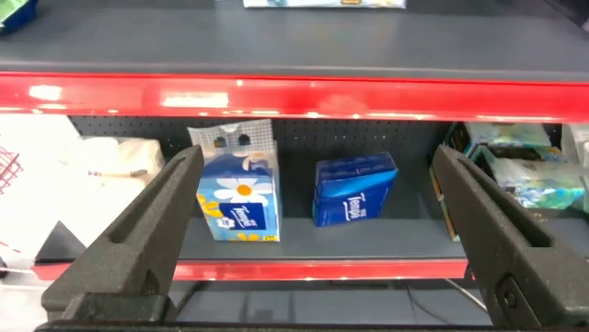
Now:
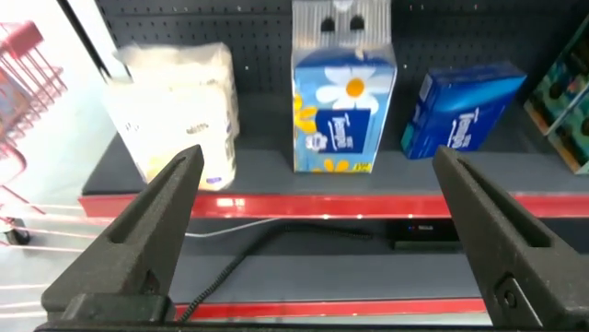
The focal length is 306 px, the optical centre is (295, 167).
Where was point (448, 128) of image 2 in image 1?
[341, 206]
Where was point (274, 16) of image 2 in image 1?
hidden
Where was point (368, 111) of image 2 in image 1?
[260, 204]
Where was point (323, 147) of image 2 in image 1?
[232, 225]
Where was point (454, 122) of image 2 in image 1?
[344, 202]
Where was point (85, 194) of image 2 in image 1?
[37, 262]
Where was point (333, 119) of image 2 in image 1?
[234, 209]
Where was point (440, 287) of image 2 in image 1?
[368, 319]
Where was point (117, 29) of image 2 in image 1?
hidden
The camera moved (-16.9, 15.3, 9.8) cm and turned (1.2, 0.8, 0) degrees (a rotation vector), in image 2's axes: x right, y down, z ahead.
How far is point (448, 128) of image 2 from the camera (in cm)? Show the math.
In image 1: (341, 206)
Lens distortion: small
Corrected for the turn = (341, 206) rotated by (-1.2, -0.8, 0) degrees = (337, 212)
Parallax in x = 337 - 448 = -111 px
Pixels from centre = 337 - 295 = 42 px
Depth = (focal length × move right - pixels from centre × move ahead) / parallax = (306 × (-16.9) - 42 × 9.8) / (-111) = (-5171.4 - 411.6) / (-111) = -5583 / (-111) = 50.3 cm
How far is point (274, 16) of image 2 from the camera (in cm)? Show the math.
In image 1: hidden, so can't triangulate
Estimated depth ≈ 56.1 cm
